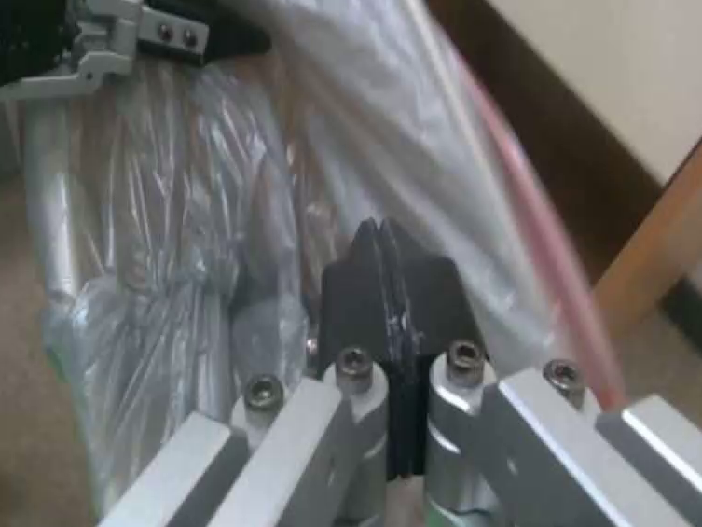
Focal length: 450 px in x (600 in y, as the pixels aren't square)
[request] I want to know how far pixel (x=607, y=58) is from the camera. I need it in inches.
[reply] Around 12.6 in.
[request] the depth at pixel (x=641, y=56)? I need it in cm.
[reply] I'd say 30.1 cm.
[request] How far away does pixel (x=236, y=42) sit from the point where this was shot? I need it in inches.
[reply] About 7.4 in from the camera.
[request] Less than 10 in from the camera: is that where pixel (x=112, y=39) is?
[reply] yes
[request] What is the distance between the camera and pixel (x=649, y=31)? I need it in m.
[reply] The camera is 0.293 m from pixel (x=649, y=31).
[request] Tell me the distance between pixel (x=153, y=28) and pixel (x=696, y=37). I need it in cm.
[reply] Looks like 30.7 cm.
